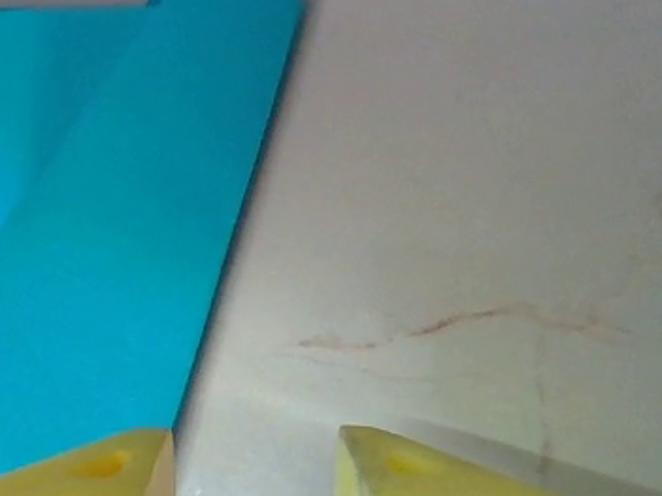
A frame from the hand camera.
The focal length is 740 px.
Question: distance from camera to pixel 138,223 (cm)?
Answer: Approx. 11.6 centimeters

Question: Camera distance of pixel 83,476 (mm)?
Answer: Approx. 77 millimeters

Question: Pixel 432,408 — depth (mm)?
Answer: Approx. 104 millimeters

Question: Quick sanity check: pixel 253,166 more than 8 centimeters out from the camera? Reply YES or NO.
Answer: YES

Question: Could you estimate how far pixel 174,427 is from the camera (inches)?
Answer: Approx. 5.4 inches

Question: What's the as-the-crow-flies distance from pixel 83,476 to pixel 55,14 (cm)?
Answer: Approx. 7.4 centimeters

